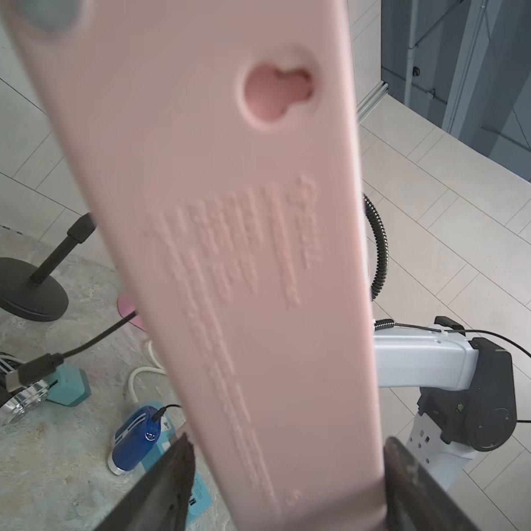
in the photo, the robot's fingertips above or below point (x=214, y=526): Above.
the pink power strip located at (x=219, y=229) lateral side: Left.
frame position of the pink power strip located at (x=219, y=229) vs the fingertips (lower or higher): Higher.
